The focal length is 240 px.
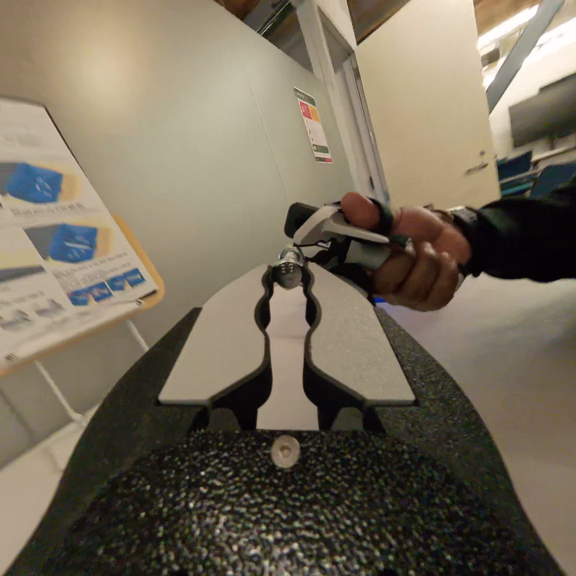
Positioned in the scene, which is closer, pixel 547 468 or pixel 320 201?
pixel 547 468

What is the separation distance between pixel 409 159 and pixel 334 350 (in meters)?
3.001

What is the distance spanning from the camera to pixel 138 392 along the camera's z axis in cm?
6.5

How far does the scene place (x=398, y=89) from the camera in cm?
231.3

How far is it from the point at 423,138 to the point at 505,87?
828 millimetres

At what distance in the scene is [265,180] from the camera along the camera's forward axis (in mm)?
1052

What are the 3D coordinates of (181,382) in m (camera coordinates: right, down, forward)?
(-0.030, 0.026, 0.068)

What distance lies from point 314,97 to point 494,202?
70.72 inches

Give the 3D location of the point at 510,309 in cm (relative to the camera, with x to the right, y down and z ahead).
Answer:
(28.9, 2.8, 31.4)

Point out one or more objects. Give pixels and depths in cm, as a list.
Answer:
- printed sheet [46, 218]: 44.2 cm
- grey partition wall [187, 140]: 76.2 cm
- sticker [313, 124]: 154.7 cm
- white table [498, 343]: 26.5 cm
- steel bolt [286, 274]: 12.8 cm

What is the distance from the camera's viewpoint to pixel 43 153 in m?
0.468

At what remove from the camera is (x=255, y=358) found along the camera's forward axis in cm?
7.5

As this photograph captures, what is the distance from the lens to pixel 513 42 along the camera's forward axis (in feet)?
13.771

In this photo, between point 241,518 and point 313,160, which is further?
point 313,160

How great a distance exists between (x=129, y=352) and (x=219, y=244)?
0.408 m

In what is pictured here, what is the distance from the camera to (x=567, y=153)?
4817 mm

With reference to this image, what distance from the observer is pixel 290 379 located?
0.337 meters

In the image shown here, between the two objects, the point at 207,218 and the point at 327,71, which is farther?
the point at 327,71
